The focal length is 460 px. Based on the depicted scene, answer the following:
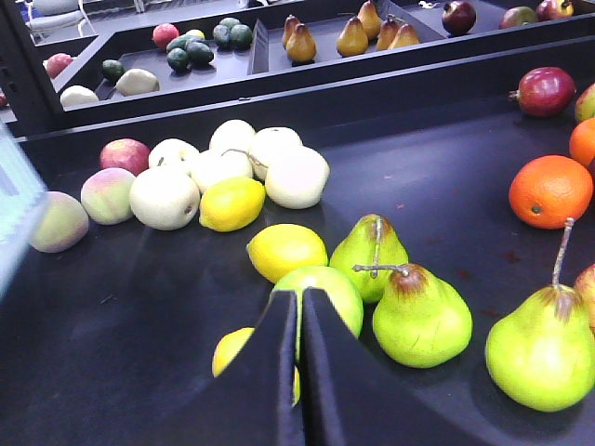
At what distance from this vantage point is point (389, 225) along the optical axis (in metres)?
0.427

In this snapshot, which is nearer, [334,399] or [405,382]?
[334,399]

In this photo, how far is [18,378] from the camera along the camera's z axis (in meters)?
0.434

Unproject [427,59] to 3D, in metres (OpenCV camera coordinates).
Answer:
(0.255, -0.293, 0.893)

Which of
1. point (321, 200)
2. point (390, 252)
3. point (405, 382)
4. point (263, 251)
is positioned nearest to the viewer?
point (405, 382)

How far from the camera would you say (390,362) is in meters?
0.390

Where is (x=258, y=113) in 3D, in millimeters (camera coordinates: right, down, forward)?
(-63, -166, 794)

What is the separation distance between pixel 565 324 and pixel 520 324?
0.029 meters

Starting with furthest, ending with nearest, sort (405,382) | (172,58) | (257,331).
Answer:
(172,58), (405,382), (257,331)

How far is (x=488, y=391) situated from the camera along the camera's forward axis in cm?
35.7

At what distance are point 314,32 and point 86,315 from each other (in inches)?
45.46

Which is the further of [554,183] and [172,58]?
[172,58]

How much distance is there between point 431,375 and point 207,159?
39.7 cm

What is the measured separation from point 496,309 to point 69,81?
103.6 cm

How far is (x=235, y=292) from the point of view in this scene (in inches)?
19.51

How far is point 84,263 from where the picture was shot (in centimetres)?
57.8

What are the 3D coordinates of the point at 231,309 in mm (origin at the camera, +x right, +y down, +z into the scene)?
(-65, 104, 474)

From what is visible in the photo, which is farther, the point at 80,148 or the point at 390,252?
the point at 80,148

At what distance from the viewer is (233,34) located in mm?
1347

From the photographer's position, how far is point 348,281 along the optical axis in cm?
39.0

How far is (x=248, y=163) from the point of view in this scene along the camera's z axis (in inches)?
24.97

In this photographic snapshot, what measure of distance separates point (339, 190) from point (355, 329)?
0.966 feet

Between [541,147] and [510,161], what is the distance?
6.0 centimetres
